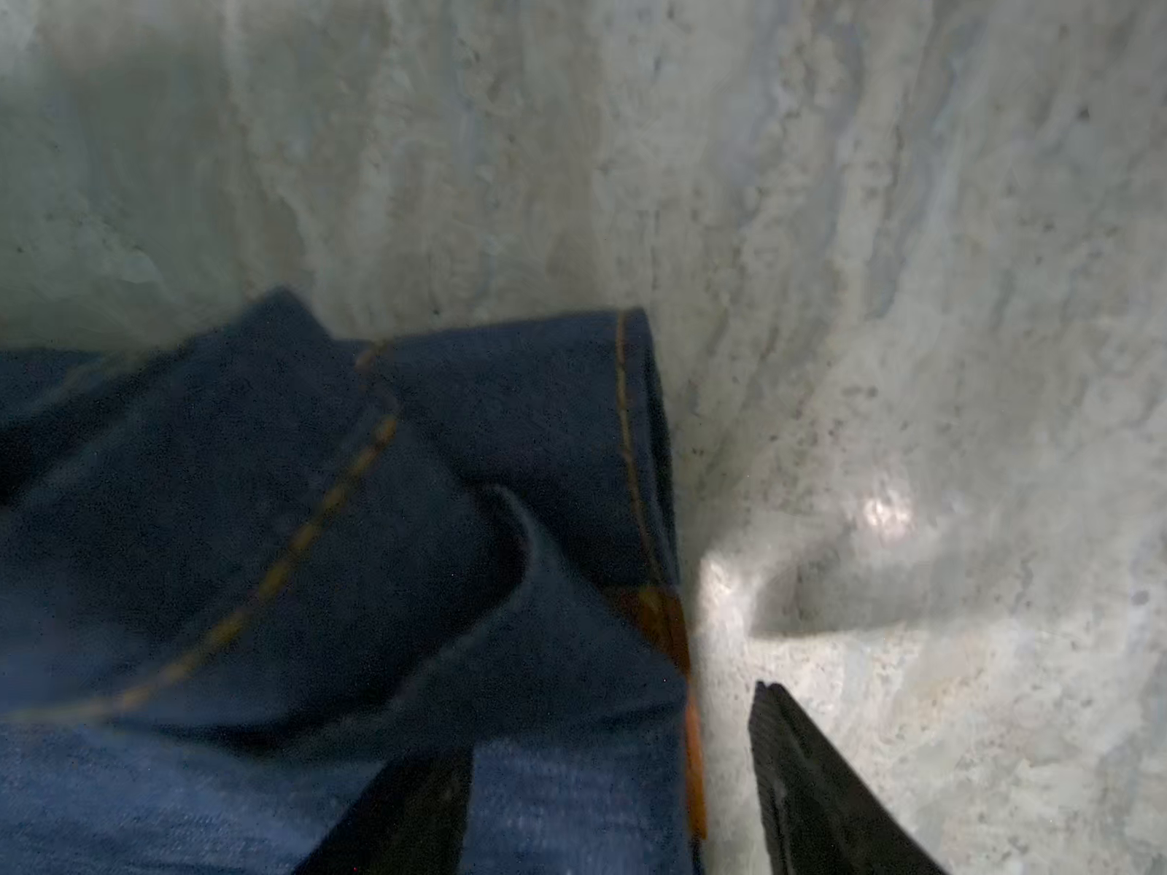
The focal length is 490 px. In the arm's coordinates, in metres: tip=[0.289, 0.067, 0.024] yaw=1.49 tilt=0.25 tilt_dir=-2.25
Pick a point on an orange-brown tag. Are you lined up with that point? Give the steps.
Orange-brown tag: pixel (664, 613)
Going straight down, the gripper lands at: (621, 637)
Error right in the picture: about 0.011 m
Error up in the picture: about 0.017 m
Picture right, in the arm's axes = (cos(yaw), sin(yaw)) = (cos(1.49), sin(1.49)) = (0.081, 0.997)
Picture up, in the arm's axes = (-sin(yaw), cos(yaw)) = (-0.997, 0.081)
Move = error right * picture right + error up * picture up = 0.011 * (0.081, 0.997) + 0.017 * (-0.997, 0.081) = (-0.016, 0.012) m
Goal = tip + move = (0.289, 0.067) + (-0.016, 0.012) = (0.273, 0.079) m
Distance to move = sqrt((-0.016)^2 + 0.012^2) = 0.02000 m
Lined up (within 0.02 m)? 0.02000 >= 0.02, so no
